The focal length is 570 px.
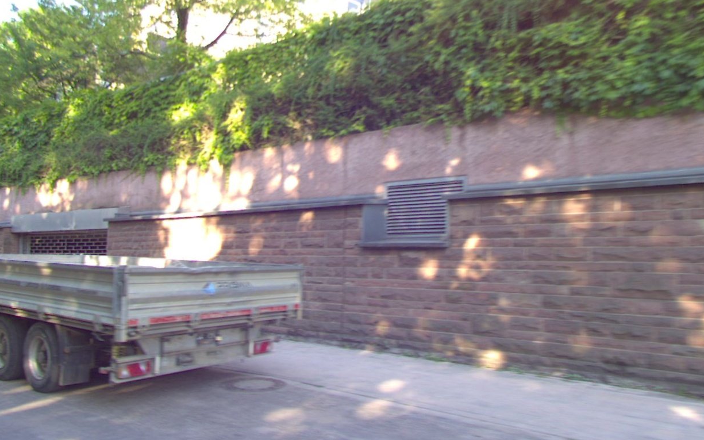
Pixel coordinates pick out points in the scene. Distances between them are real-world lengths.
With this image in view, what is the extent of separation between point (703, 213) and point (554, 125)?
7.59 ft

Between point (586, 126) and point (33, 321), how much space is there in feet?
25.1

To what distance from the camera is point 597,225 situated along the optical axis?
715 centimetres

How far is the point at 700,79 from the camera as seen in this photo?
7.08 m

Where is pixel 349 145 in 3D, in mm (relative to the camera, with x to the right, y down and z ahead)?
(-64, -1299, 10332)

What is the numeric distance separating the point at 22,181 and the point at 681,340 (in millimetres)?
17724

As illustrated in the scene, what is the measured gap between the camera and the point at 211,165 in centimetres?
1248

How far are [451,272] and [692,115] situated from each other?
3492 millimetres

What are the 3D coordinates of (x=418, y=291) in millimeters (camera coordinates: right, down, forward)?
(976, 1033, 8551)

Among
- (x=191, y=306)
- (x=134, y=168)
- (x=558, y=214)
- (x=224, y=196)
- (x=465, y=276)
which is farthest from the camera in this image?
(x=134, y=168)

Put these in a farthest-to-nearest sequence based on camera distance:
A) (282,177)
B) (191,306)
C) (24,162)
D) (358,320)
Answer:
(24,162)
(282,177)
(358,320)
(191,306)

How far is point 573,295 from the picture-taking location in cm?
728

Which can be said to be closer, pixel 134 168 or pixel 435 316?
pixel 435 316

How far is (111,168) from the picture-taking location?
14893 mm

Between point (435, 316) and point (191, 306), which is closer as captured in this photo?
point (191, 306)

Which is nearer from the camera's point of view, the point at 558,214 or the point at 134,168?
the point at 558,214

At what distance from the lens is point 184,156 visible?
1320 centimetres

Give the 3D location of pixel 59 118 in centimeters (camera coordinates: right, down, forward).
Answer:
(-892, -302, 1711)

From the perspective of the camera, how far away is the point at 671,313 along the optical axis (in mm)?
6621

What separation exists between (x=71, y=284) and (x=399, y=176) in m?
5.68

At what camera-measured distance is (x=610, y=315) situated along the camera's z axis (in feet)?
22.9

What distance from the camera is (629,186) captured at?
7.01 metres

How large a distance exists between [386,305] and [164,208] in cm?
686
